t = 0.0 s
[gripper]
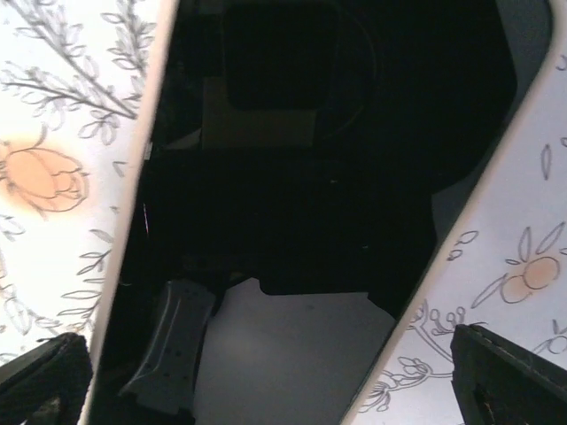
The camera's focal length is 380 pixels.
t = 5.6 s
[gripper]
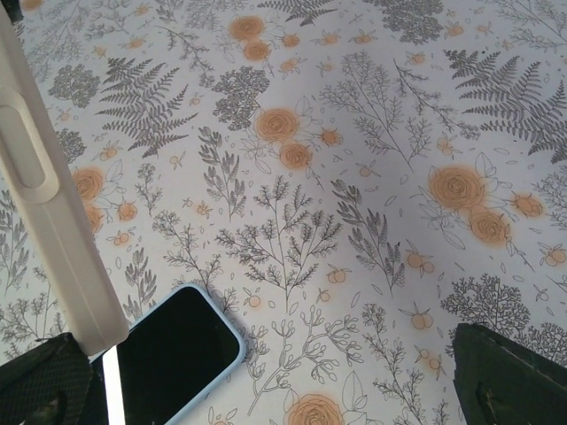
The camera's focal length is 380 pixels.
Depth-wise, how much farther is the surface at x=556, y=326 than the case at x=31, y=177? The surface at x=556, y=326 is farther by 7.5 inches.
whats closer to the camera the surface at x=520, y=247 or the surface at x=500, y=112 Should be the surface at x=520, y=247.
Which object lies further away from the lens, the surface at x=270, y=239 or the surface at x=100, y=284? I think the surface at x=270, y=239.
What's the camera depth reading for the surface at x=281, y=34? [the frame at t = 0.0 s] Around 3.2 inches.
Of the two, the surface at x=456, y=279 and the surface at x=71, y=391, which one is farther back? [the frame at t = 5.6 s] The surface at x=456, y=279, by depth.
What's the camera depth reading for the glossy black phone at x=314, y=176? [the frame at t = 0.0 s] It's about 3.7 inches away.
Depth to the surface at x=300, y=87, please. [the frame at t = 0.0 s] The depth is 3.4 inches.
